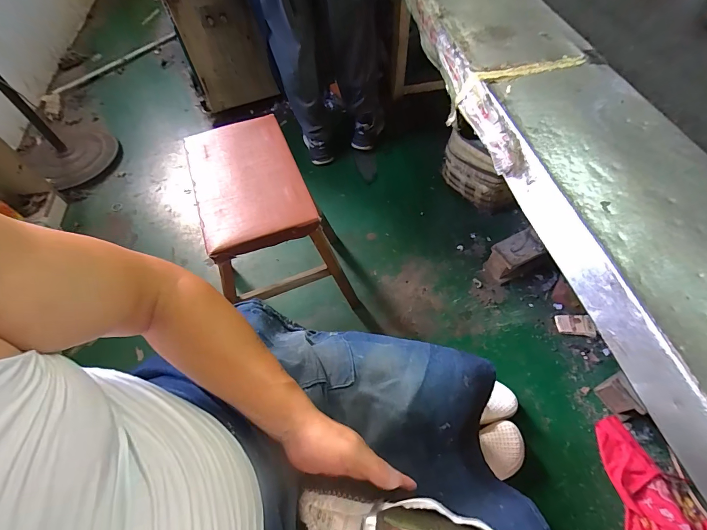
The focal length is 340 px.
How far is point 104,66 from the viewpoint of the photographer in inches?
83.45

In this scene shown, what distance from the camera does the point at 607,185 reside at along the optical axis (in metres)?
0.445

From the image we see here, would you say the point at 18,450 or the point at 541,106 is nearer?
the point at 18,450

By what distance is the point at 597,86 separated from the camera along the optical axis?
22.25 inches

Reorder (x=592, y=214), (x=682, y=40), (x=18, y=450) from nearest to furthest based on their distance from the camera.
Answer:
(x=18, y=450) → (x=592, y=214) → (x=682, y=40)

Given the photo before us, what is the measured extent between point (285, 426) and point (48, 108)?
97.55 inches

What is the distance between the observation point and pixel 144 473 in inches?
10.05

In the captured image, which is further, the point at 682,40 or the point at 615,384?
the point at 615,384

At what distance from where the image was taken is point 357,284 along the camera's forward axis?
118.1cm

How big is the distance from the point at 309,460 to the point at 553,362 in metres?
0.910

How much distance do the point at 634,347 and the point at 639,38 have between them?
2.497 feet

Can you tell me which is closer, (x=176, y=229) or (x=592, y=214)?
(x=592, y=214)

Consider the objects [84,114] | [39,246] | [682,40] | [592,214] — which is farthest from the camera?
[84,114]

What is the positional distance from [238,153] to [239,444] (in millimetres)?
634

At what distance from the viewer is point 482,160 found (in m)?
1.195

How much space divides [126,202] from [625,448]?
1.946m

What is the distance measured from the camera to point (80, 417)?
0.716 ft

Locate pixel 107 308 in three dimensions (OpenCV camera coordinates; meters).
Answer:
(-0.197, 0.035, 0.274)

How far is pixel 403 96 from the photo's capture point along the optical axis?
5.676 feet

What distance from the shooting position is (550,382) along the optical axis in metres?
0.976

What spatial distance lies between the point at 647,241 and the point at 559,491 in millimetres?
753

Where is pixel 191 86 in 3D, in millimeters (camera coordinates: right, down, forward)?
(-913, -1005, 1933)

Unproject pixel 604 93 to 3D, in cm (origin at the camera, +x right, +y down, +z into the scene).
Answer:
(40.4, -27.7, 55.3)
